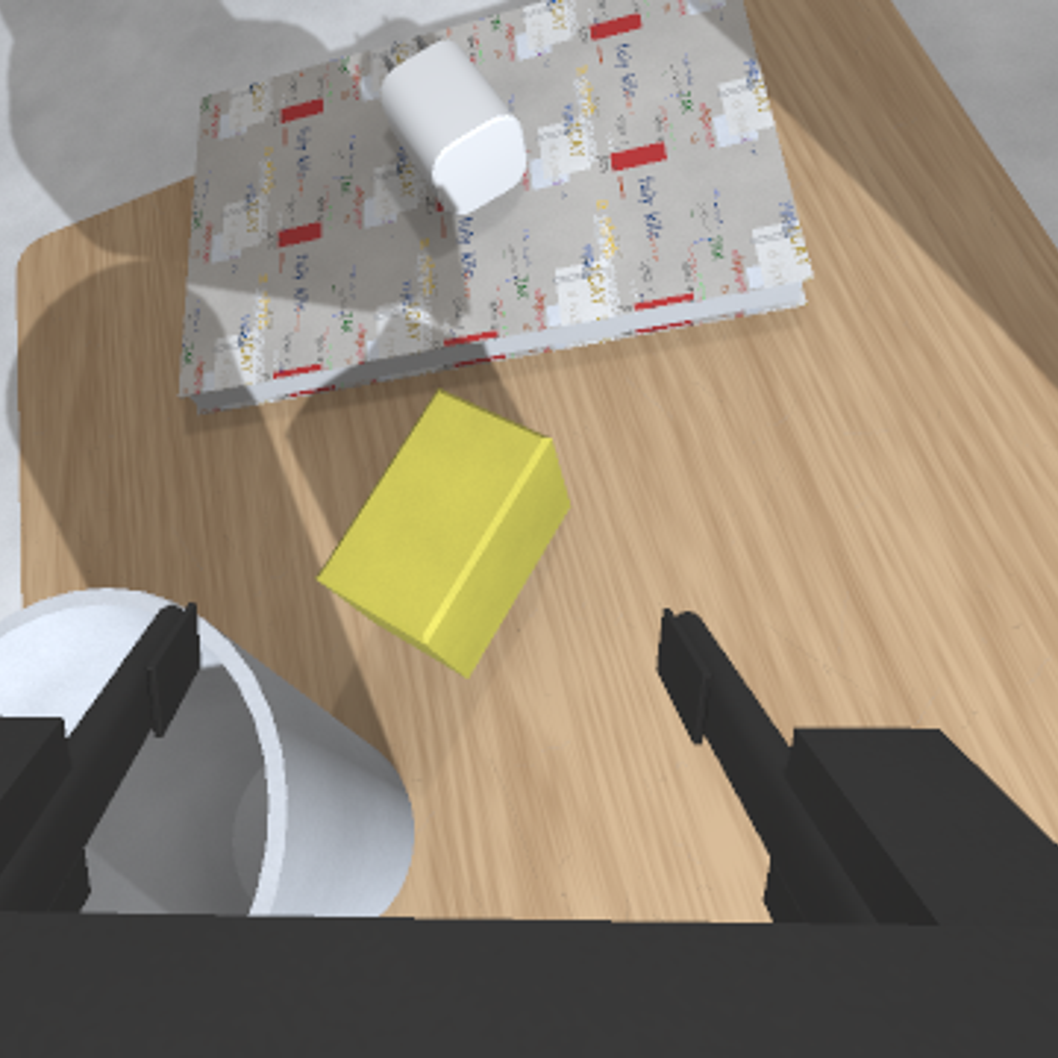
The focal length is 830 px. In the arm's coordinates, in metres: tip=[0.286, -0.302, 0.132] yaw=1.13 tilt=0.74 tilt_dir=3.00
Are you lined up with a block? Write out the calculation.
Block: at (451, 530)
Spot straight below the gripper: (533, 726)
Error right in the picture: about -0.012 m
Error up in the picture: about 0.041 m
Picture right, in the arm's axes = (cos(yaw), sin(yaw)) = (cos(1.13), sin(1.13)) = (0.427, 0.904)
Picture up, in the arm's axes = (-sin(yaw), cos(yaw)) = (-0.904, 0.427)
Move = error right * picture right + error up * picture up = -0.012 * (0.427, 0.904) + 0.041 * (-0.904, 0.427) = (-0.042, 0.007) m
Goal = tip + move = (0.286, -0.302) + (-0.042, 0.007) = (0.244, -0.295) m
Length of the move = sqrt((-0.042)^2 + 0.007^2) = 0.043 m
Lined up (within 0.02 m)? 0.043 >= 0.02, so no
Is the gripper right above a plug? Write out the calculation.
Plug: at (454, 127)
Spot straight below the gripper: (533, 726)
Error right in the picture: about -0.012 m
Error up in the picture: about 0.172 m
Picture right, in the arm's axes = (cos(yaw), sin(yaw)) = (cos(1.13), sin(1.13)) = (0.427, 0.904)
Picture up, in the arm's axes = (-sin(yaw), cos(yaw)) = (-0.904, 0.427)
Move = error right * picture right + error up * picture up = -0.012 * (0.427, 0.904) + 0.172 * (-0.904, 0.427) = (-0.161, 0.063) m
Goal = tip + move = (0.286, -0.302) + (-0.161, 0.063) = (0.125, -0.239) m
Length of the move = sqrt((-0.161)^2 + 0.063^2) = 0.173 m
Lined up (within 0.02 m)? 0.173 >= 0.02, so no
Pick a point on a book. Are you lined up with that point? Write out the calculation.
Book: at (533, 265)
Spot straight below the gripper: (533, 726)
Error right in the picture: about 0.007 m
Error up in the picture: about 0.142 m
Picture right, in the arm's axes = (cos(yaw), sin(yaw)) = (cos(1.13), sin(1.13)) = (0.427, 0.904)
Picture up, in the arm's axes = (-sin(yaw), cos(yaw)) = (-0.904, 0.427)
Move = error right * picture right + error up * picture up = 0.007 * (0.427, 0.904) + 0.142 * (-0.904, 0.427) = (-0.125, 0.067) m
Goal = tip + move = (0.286, -0.302) + (-0.125, 0.067) = (0.161, -0.235) m
Length of the move = sqrt((-0.125)^2 + 0.067^2) = 0.142 m
Lined up (within 0.02 m)? 0.142 >= 0.02, so no
